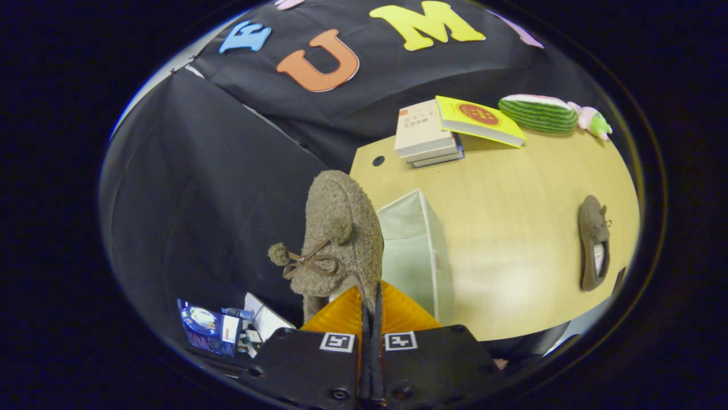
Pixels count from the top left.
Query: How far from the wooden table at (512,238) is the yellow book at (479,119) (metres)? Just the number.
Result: 0.367
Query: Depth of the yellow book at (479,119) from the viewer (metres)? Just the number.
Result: 0.391
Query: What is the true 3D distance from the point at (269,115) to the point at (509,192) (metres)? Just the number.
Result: 1.078
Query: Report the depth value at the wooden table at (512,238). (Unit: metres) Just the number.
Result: 0.319
